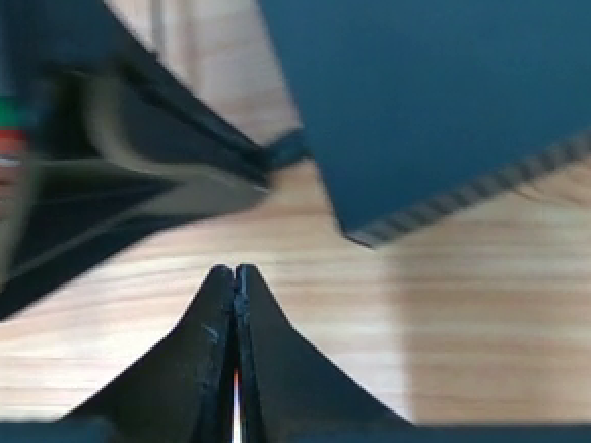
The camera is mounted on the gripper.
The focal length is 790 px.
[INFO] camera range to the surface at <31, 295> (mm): 172
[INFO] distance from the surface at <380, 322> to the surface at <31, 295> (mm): 82
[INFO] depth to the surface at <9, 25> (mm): 84
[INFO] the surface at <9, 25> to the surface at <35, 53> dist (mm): 4
